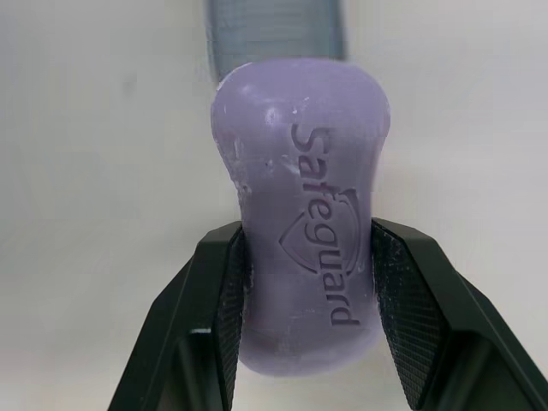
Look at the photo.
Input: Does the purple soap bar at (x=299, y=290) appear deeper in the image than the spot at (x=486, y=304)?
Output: yep
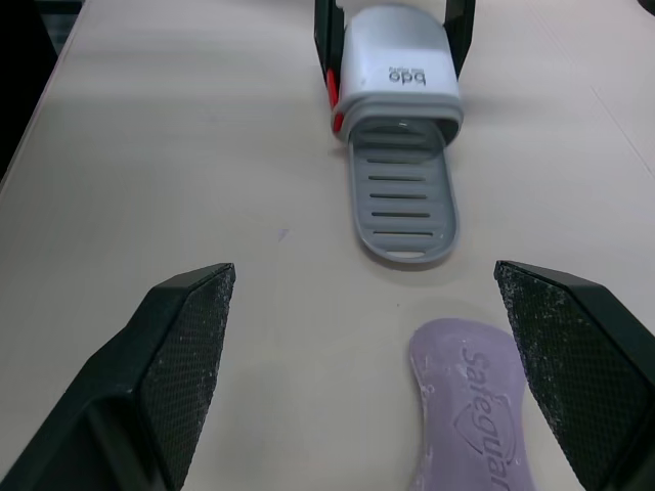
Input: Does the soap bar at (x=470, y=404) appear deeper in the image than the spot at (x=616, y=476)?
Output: yep
